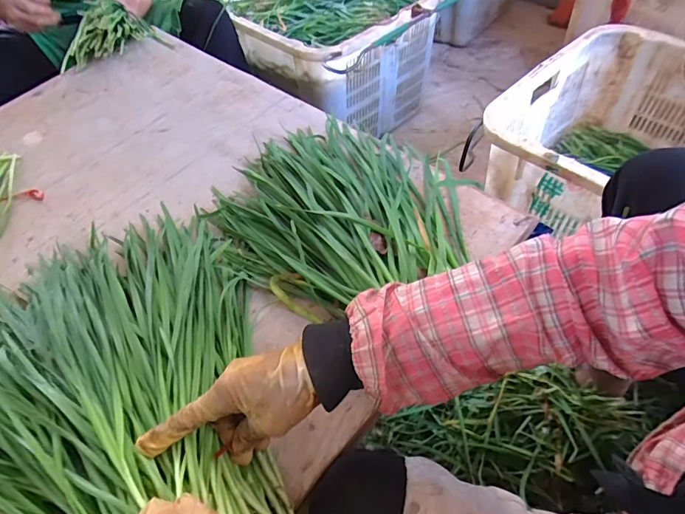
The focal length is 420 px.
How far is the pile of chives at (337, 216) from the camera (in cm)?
55.4
